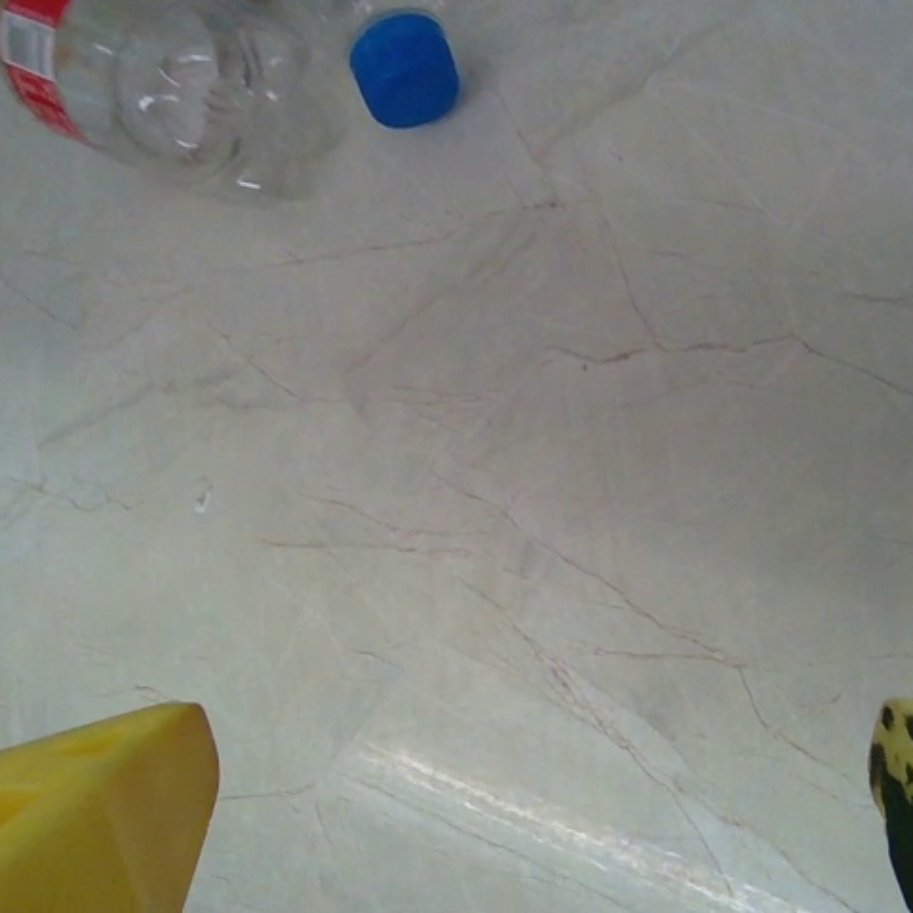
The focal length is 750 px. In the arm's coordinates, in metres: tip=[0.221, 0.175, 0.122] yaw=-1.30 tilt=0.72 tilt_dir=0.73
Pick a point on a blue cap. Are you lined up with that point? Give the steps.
Blue cap: pixel (406, 67)
Going straight down, the gripper lands at: (694, 662)
Error right in the image: about -0.070 m
Error up in the image: about 0.170 m
Image right, in the arm's axes = (cos(yaw), sin(yaw)) = (cos(-1.30), sin(-1.30)) = (0.267, -0.964)
Image up, in the arm's axes = (-sin(yaw), cos(yaw)) = (0.964, 0.267)
Move = error right * image right + error up * image up = -0.070 * (0.267, -0.964) + 0.170 * (0.964, 0.267) = (0.145, 0.113) m
Target = tip + move = (0.221, 0.175) + (0.145, 0.113) = (0.366, 0.288) m
Length of the move = sqrt(0.145^2 + 0.113^2) = 0.184 m
Lined up (within 0.02 m)? 0.184 >= 0.02, so no
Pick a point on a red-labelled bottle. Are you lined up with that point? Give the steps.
Red-labelled bottle: pixel (158, 77)
Going straight down, the gripper lands at: (694, 662)
Error right in the image: about -0.141 m
Error up in the image: about 0.170 m
Image right, in the arm's axes = (cos(yaw), sin(yaw)) = (cos(-1.30), sin(-1.30)) = (0.267, -0.964)
Image up, in the arm's axes = (-sin(yaw), cos(yaw)) = (0.964, 0.267)
Move = error right * image right + error up * image up = -0.141 * (0.267, -0.964) + 0.170 * (0.964, 0.267) = (0.126, 0.181) m
Target = tip + move = (0.221, 0.175) + (0.126, 0.181) = (0.347, 0.356) m
Length of the move = sqrt(0.126^2 + 0.181^2) = 0.221 m
Lined up (within 0.02 m)? 0.221 >= 0.02, so no
